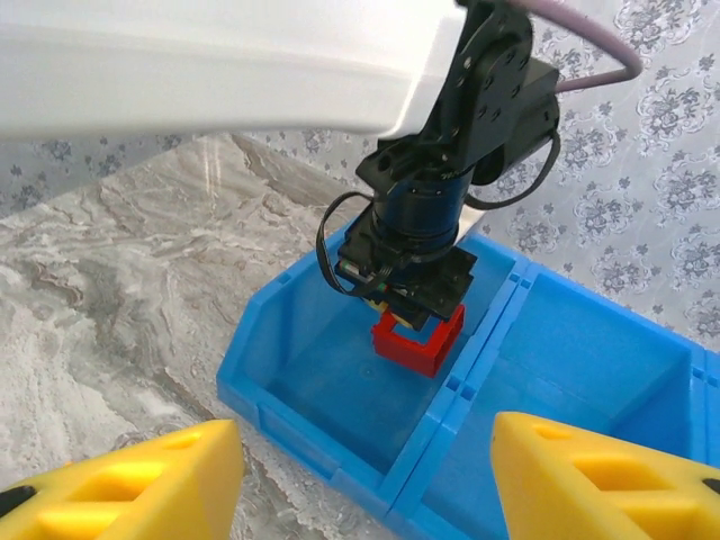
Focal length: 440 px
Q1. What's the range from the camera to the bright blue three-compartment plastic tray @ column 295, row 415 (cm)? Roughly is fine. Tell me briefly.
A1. About 31 cm.

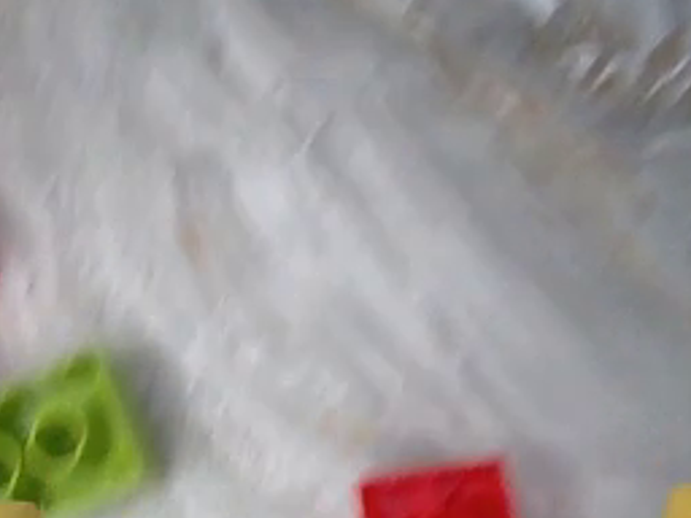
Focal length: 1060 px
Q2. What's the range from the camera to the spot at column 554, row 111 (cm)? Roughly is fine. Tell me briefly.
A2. About 27 cm.

